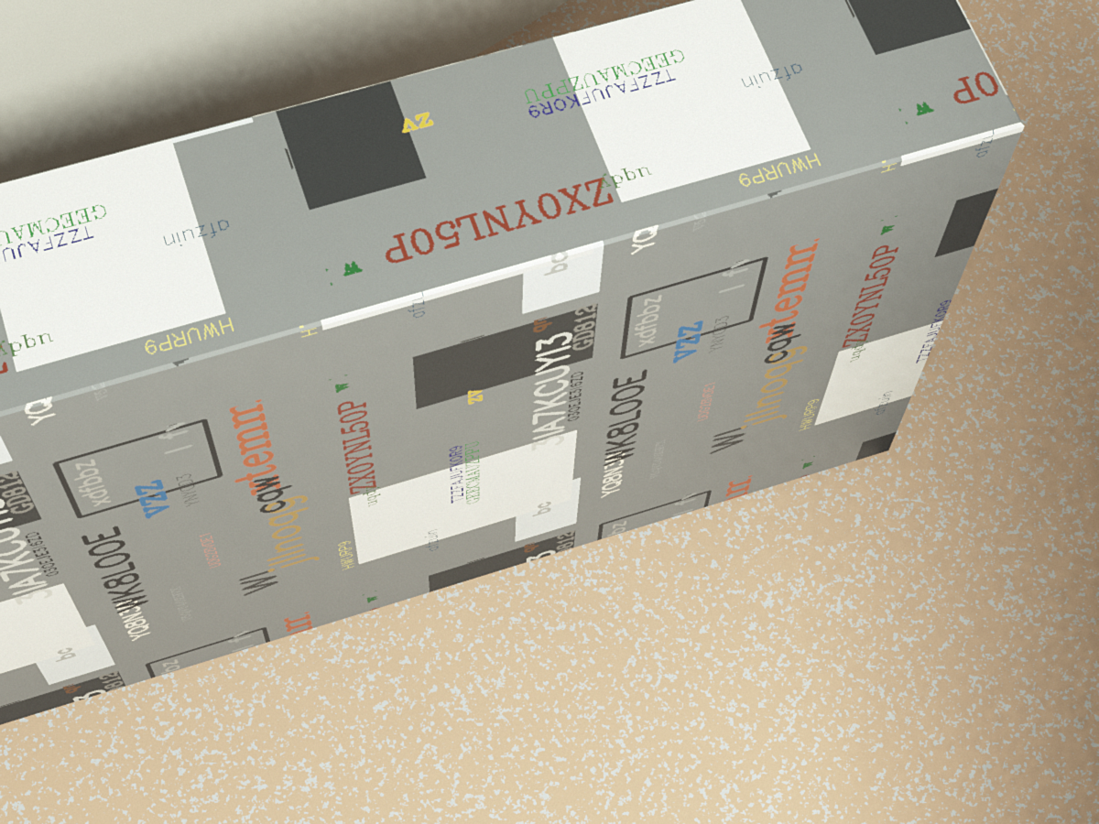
### Under 100 cm from the camera, point (16,6)? Answer yes or no.
Yes.

### the depth at point (48,50)? Use a full sentence.
In camera coordinates, point (48,50) has a depth of 53.9 cm.

### What's the distance from my viewpoint to point (387,564)? Use a full sentence.
Point (387,564) is at a depth of 56.5 cm.

### Depth reading at point (726,391)? Use a full sentence.
The estimated depth of point (726,391) from the camera is 53.8 cm.

### Which is the more faraway one, point (616,16) or point (101,194)? Use a full sentence.
Comparing point (616,16) with point (101,194), the object at greater depth is point (616,16).

### What depth does the camera see point (773,250) at? Use a full sentence.
The depth of point (773,250) is 47.5 cm.

### Point (773,250) and point (101,194): distance? Use a full sentence.
Going straight from point (773,250) to point (101,194) covers 15.3 cm.

